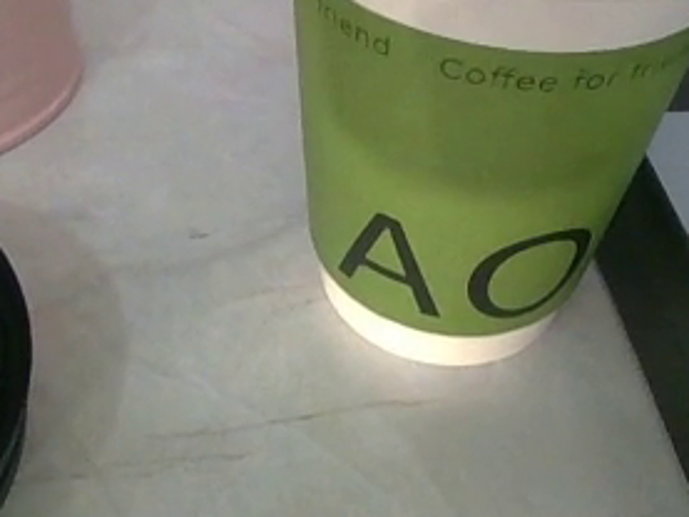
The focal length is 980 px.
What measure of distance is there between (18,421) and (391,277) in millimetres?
77

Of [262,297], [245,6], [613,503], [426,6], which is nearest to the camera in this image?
[426,6]

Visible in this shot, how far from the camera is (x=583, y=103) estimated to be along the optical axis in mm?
160

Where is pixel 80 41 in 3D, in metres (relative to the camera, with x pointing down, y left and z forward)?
(-0.069, 0.083, 0.301)

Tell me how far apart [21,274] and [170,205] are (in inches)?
1.63

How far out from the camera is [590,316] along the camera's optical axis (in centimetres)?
23.8

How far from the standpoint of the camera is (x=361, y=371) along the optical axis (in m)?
0.223

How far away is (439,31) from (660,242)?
0.088m

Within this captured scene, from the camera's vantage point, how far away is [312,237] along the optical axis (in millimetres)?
230

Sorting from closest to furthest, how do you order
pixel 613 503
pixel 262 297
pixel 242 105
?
1. pixel 613 503
2. pixel 262 297
3. pixel 242 105

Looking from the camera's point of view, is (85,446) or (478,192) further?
(85,446)

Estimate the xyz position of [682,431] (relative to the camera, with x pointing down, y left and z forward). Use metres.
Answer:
(0.035, -0.070, 0.208)

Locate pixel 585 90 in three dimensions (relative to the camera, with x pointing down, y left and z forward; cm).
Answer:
(-2.7, -3.9, 15.7)

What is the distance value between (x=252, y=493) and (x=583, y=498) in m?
0.067

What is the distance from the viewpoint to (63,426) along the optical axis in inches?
8.21

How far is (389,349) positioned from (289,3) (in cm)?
14.5

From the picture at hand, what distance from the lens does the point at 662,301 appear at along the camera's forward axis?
21.2cm

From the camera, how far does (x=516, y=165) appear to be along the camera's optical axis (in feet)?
0.561

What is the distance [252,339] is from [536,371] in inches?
2.56

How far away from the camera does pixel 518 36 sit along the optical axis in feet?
0.481

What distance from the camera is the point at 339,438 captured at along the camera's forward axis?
21.1 cm

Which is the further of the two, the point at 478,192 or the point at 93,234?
the point at 93,234
